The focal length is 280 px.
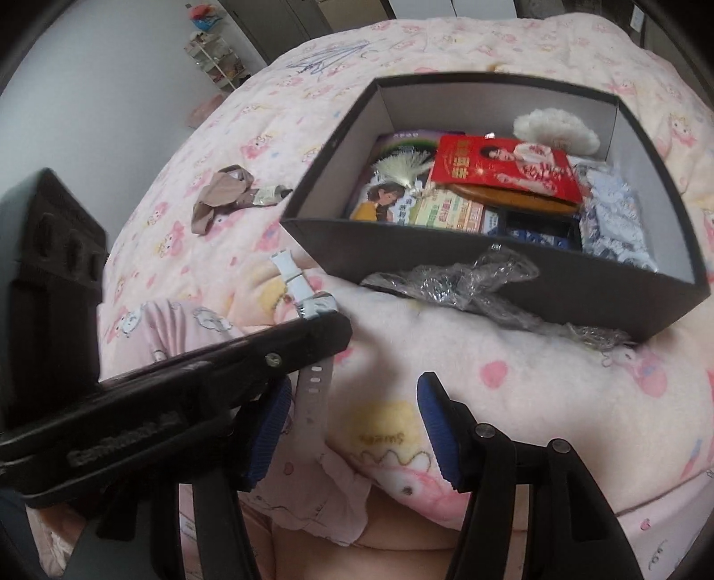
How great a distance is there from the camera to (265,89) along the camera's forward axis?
0.605 m

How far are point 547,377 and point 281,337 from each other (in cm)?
14.4

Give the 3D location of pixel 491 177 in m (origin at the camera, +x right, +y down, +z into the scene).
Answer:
(0.116, -0.106, 0.191)

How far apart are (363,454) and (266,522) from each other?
0.143m

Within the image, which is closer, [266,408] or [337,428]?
[266,408]

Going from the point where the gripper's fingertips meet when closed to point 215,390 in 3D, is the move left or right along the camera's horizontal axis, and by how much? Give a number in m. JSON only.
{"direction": "left", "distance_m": 0.038}

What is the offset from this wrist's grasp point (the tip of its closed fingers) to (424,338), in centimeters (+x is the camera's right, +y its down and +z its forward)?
(4.4, -1.5, 4.0)

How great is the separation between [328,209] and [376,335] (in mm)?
118

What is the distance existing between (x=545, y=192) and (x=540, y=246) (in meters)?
0.112

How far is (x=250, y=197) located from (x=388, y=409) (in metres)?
0.381

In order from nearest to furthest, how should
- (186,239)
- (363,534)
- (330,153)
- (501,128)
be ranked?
1. (363,534)
2. (330,153)
3. (501,128)
4. (186,239)

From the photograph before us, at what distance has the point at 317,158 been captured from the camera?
0.199m

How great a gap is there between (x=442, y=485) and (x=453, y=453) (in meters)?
0.069

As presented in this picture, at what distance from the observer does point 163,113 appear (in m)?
1.385

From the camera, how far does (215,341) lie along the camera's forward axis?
8.30 inches

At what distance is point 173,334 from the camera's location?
0.200 meters

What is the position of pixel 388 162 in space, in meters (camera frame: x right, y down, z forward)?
(0.036, -0.143, 0.249)

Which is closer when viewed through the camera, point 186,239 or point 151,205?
point 186,239

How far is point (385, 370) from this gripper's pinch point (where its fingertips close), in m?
0.037

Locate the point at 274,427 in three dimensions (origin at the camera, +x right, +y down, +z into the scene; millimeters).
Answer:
(-27, 42, 85)

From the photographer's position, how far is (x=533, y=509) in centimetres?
4.8

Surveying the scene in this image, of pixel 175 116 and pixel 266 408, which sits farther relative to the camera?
pixel 175 116

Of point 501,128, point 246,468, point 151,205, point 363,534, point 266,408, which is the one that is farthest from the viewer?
point 151,205

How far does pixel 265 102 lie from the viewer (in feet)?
1.797

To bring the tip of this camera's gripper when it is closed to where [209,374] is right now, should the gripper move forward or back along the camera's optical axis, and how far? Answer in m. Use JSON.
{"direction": "back", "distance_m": 0.065}

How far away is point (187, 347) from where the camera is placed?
0.200m

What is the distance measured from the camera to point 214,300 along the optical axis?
33.2cm
